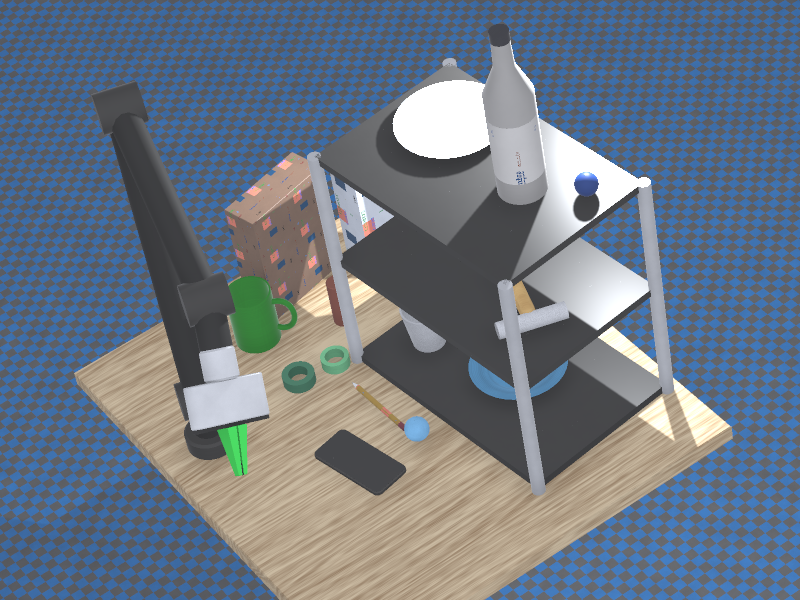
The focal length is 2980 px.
3D dist the ball near [586, 184] to point [648, 187]: 0.10 m
sensor-to-mug near [257, 315] distance: 4.80 m
Euclidean the mug near [257, 315]–the box near [280, 232]: 0.14 m
lens-to-point [381, 476] distance: 4.62 m
the ball near [586, 184] distance from lens: 4.34 m
depth reading for the box near [280, 232]: 4.82 m
